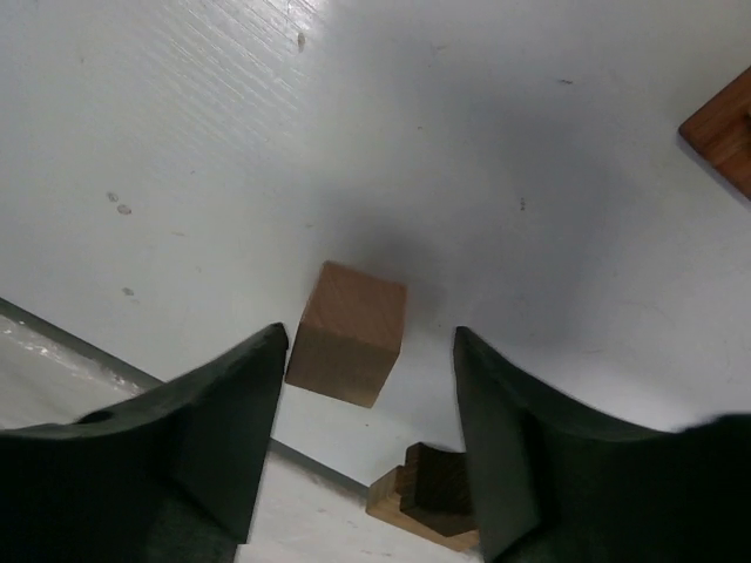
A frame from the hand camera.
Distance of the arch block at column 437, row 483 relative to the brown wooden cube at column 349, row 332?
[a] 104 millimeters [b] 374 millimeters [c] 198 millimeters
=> [a] 104 millimeters
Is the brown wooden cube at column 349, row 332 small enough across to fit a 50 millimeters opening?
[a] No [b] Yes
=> [b] Yes
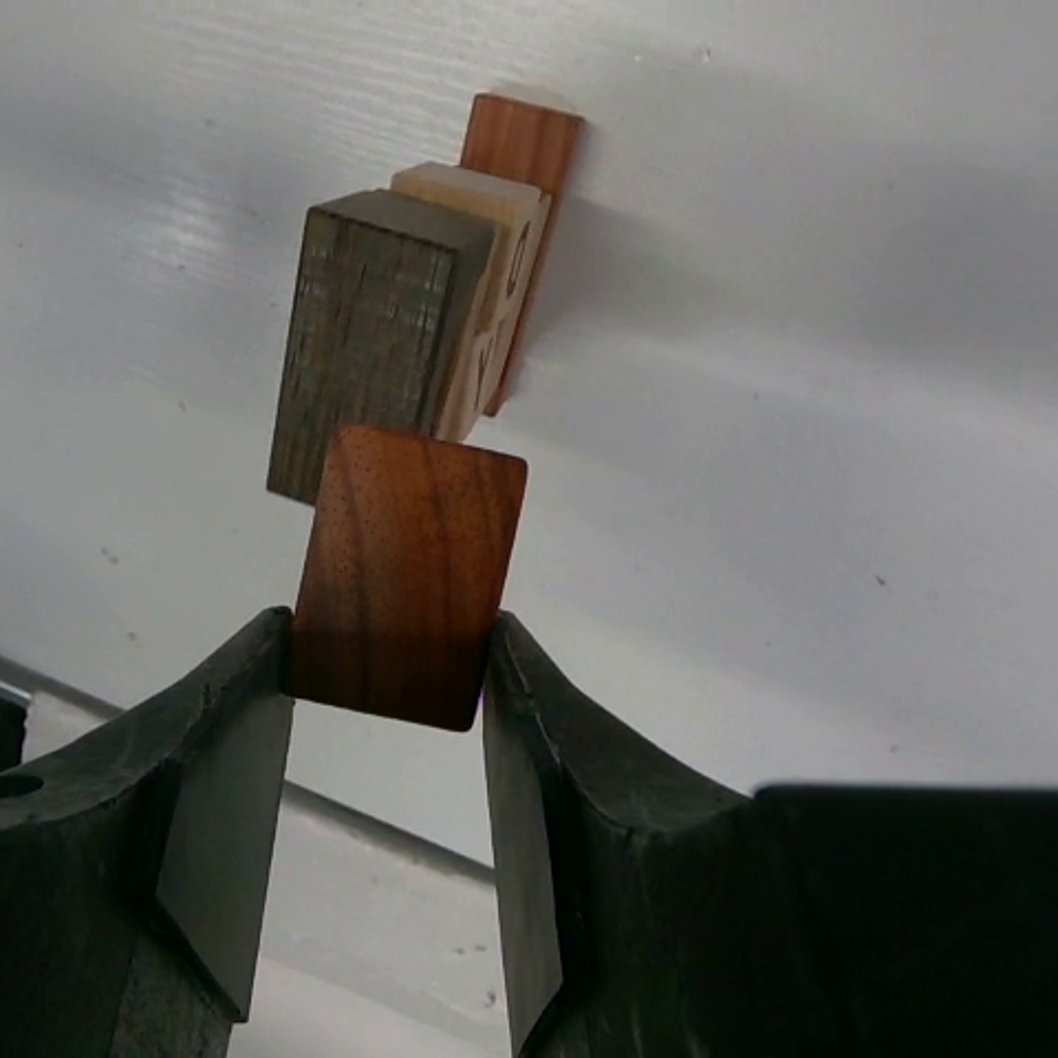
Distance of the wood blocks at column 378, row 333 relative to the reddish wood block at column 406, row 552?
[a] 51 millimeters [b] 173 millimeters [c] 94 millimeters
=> [a] 51 millimeters
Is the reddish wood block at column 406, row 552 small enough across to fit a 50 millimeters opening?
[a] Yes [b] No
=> [a] Yes
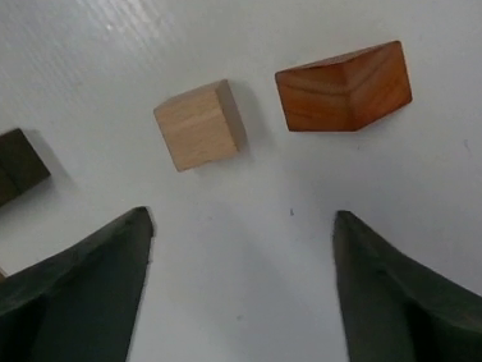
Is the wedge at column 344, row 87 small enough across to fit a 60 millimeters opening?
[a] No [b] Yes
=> [b] Yes
